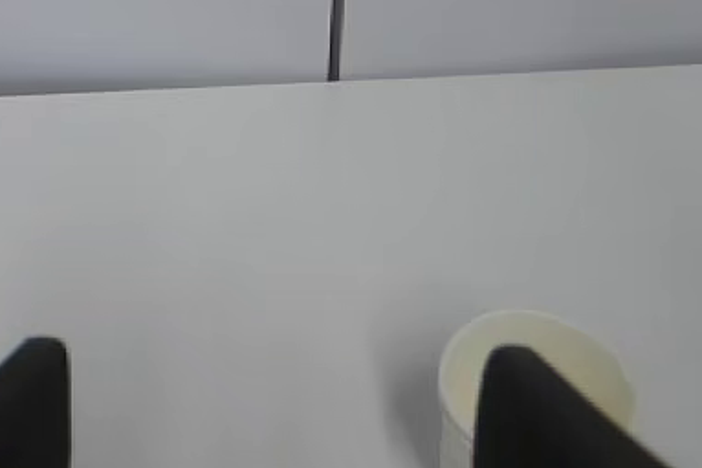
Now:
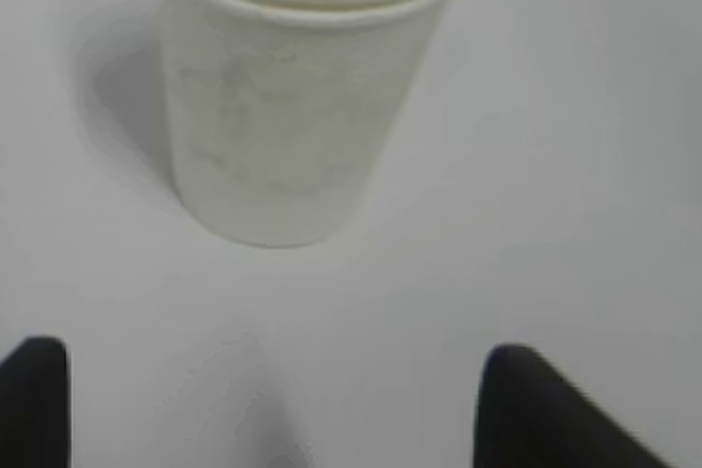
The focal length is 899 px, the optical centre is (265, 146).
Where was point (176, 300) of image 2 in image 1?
out of view
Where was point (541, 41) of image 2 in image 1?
[692, 412]
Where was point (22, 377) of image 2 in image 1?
on the gripper
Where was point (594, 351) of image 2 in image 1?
out of view
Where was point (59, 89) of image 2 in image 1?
[364, 403]
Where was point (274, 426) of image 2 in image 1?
out of view
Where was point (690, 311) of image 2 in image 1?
out of view
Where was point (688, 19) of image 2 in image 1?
out of view
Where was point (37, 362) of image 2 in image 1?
on the gripper
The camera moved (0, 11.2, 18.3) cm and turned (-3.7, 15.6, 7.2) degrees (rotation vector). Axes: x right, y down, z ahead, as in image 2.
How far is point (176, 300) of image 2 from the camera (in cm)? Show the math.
In image 1: out of view, so can't triangulate
Depth by eye ≈ 21.0 cm
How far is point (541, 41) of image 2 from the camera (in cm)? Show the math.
In image 1: (692, 412)
Lens distortion: small
Without the rotation = (692, 412) rotated by (3.7, -15.6, -7.2) degrees = (440, 295)
Shift in y = 295 - 41 = 254 px
Pixels from centre = 295 - 146 = 149 px
Depth = (focal length · move down - pixels from centre · move ahead) / shift = (899 · 11.2 - 149 · 18.3) / 254 = (10068.8 - 2726.7) / 254 = 7342.1 / 254 = 28.9 cm
